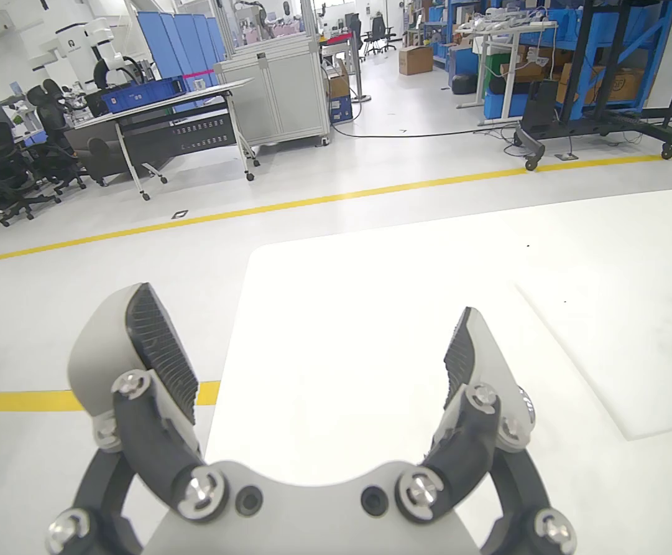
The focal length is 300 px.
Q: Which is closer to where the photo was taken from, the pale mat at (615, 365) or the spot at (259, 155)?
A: pale mat at (615, 365)
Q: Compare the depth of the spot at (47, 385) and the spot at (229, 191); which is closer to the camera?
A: spot at (47, 385)
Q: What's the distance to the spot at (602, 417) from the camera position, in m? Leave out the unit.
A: 0.25
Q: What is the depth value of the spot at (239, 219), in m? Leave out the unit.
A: 2.05
